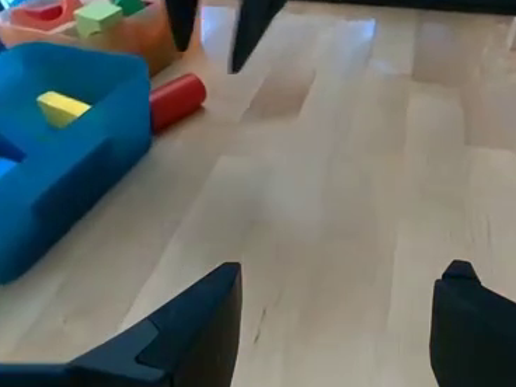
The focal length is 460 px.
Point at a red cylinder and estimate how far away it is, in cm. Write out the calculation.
Position in the image: (177, 98)
Edge pixels: (165, 84), (183, 117)
Size in the image = sqrt((183 - 165)^2 + (117 - 84)^2) = 38 px
Actual size ≈ 3.1 cm
Distance = focal length * actual size / size in the image = 460 * 3.1 / 38 = 37.5 cm
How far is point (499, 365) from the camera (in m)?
0.071
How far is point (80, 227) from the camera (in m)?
0.303
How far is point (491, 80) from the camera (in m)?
0.438
